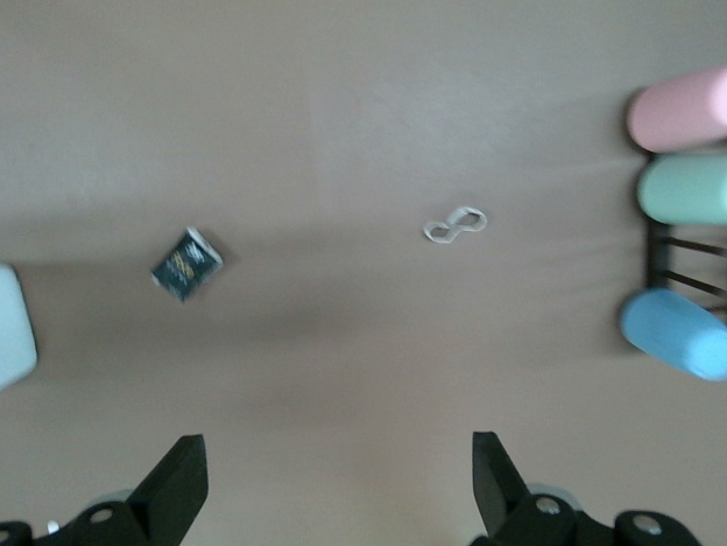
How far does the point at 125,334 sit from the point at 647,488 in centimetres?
72.3

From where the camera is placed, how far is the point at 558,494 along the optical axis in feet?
1.985

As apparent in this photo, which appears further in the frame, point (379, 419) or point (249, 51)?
point (379, 419)

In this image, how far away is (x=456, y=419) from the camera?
58.7 cm

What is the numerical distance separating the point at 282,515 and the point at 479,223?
47.9 centimetres

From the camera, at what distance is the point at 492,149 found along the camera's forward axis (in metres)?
0.514

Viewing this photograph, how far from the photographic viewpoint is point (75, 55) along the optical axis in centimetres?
50.9

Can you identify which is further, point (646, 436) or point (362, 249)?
point (646, 436)

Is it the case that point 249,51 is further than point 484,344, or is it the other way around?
point 484,344

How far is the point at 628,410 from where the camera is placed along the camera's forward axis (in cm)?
57.5

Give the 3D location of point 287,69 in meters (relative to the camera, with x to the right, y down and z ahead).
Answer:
(-0.085, -0.227, 0.504)

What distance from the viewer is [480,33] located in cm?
48.7

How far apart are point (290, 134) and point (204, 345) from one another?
11.24 inches

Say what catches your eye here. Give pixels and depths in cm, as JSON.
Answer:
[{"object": "black wrapper", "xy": [185, 264], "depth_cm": 53.0}]

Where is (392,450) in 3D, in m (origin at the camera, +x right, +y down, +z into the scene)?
(0.038, 0.238, 0.600)

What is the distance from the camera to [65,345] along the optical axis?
585mm

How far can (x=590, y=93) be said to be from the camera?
49.6 cm

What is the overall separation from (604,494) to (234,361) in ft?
1.734
